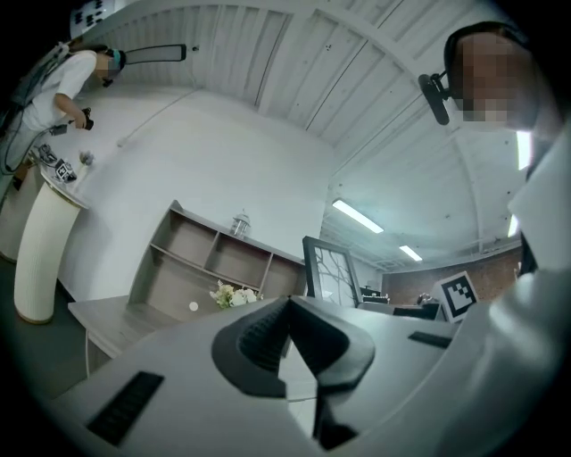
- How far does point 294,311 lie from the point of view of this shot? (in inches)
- I'd say 3.8 in.
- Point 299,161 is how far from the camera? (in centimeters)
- It's 125.8 cm away.
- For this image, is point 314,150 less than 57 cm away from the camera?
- no
